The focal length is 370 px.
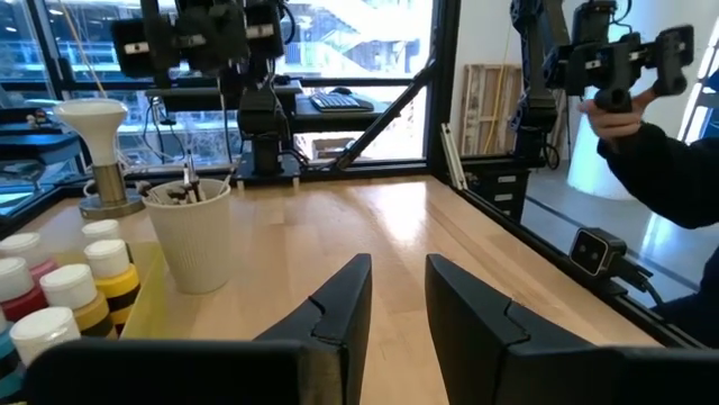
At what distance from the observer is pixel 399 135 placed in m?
0.825

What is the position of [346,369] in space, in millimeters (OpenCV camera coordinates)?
(-3, 27, 61)

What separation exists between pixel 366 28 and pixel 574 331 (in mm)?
3651

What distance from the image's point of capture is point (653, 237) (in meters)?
2.462

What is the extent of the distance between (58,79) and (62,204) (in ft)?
10.547

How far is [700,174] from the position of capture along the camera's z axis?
479 millimetres

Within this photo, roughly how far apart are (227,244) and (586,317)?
386 millimetres

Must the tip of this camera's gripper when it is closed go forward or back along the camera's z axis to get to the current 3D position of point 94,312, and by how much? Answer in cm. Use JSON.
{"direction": "forward", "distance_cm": 14.3}

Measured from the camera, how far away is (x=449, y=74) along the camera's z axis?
29.36 inches

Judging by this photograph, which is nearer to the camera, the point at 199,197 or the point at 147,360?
the point at 147,360

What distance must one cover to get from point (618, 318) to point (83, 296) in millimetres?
470

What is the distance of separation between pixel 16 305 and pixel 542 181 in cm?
387.5

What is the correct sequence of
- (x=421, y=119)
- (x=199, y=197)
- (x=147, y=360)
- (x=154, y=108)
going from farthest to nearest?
(x=154, y=108) > (x=421, y=119) > (x=199, y=197) > (x=147, y=360)

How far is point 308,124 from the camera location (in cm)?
119.6

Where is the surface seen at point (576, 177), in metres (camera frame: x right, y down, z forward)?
(1.977, -0.267, 3.336)

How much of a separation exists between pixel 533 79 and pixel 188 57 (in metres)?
0.698

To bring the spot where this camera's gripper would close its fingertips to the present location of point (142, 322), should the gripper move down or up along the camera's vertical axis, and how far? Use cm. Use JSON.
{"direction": "down", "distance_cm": 7.2}

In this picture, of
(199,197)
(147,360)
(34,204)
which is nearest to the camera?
(147,360)

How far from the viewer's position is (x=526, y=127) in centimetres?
85.0

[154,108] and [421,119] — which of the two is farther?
[154,108]

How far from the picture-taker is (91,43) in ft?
9.526

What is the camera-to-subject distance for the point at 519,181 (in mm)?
868

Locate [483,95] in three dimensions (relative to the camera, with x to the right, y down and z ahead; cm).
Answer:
(118.9, -109.3, 357.0)

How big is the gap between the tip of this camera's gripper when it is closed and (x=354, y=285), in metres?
0.031

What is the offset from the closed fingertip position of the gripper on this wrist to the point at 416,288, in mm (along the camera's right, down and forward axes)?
(50, 74, 300)

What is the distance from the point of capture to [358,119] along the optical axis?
121.1cm
